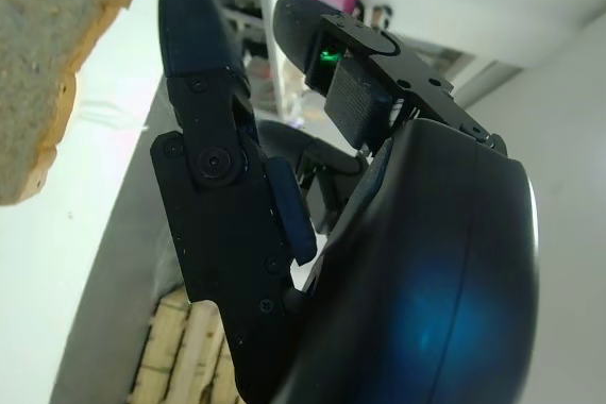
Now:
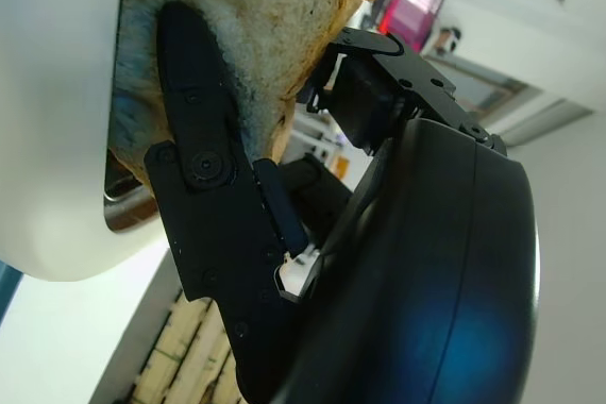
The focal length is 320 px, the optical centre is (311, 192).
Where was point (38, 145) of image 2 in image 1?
out of view
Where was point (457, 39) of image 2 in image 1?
[389, 16]
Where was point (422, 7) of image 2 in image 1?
out of view
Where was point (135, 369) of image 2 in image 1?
[125, 389]
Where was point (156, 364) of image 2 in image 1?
[146, 380]
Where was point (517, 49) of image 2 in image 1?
[447, 18]
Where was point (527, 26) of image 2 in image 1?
out of view
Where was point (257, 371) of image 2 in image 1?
on the gripper
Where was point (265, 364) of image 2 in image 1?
on the gripper
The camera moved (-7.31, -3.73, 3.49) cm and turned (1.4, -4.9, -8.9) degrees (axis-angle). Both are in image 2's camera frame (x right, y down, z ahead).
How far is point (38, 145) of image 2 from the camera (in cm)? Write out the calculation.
In image 1: out of view, so can't triangulate
Estimated depth: about 6.9 cm
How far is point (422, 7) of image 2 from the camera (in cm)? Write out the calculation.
In image 1: out of view, so can't triangulate
Estimated depth: about 132.7 cm
